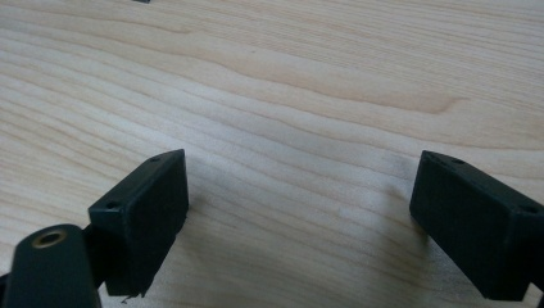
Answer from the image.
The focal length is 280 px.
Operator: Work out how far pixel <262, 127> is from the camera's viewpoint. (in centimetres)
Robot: 12
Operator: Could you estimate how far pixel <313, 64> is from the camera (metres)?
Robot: 0.14
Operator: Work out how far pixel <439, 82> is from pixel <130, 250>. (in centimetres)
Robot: 14
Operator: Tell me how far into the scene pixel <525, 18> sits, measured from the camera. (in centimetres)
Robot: 15
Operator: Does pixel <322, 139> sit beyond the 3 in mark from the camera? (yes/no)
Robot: Yes.
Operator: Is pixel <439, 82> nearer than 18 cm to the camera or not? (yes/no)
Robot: Yes.
